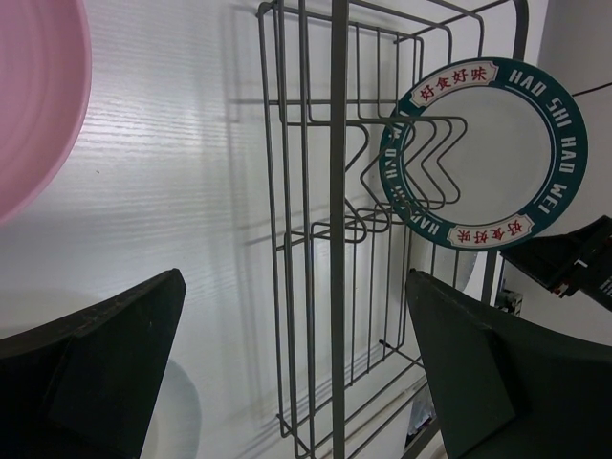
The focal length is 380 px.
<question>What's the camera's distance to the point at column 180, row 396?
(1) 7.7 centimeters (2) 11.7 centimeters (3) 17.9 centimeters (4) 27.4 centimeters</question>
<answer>4</answer>
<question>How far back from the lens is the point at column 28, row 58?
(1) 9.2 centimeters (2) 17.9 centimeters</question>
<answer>2</answer>
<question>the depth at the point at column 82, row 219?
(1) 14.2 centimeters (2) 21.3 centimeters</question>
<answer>2</answer>
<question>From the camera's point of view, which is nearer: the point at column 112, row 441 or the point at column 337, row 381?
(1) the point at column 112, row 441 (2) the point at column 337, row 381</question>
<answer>1</answer>
